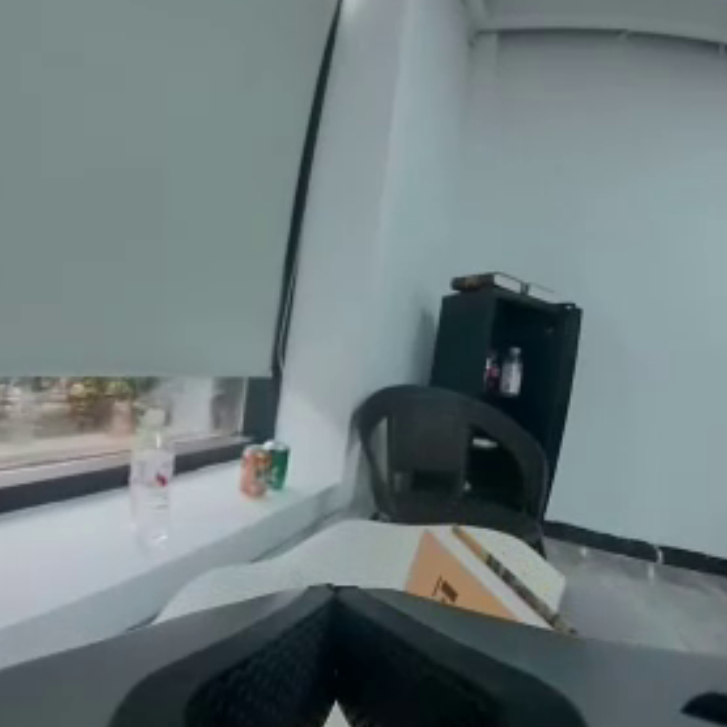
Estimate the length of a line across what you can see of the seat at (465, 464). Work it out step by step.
Actual size: about 55.0 cm
Opposite edges: (361, 444), (548, 480)
Size in the image = sqrt((548 - 361)^2 + (480 - 444)^2) = 190 px
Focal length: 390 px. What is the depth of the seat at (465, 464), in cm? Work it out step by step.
Depth = focal length * actual size / size in the image = 390 * 55.0 / 190 = 112.9 cm
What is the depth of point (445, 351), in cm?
160.1
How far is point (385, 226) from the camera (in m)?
1.075
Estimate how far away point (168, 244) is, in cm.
76.5
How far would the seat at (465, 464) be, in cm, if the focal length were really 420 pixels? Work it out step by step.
Depth = focal length * actual size / size in the image = 420 * 55.0 / 190 = 121.6 cm
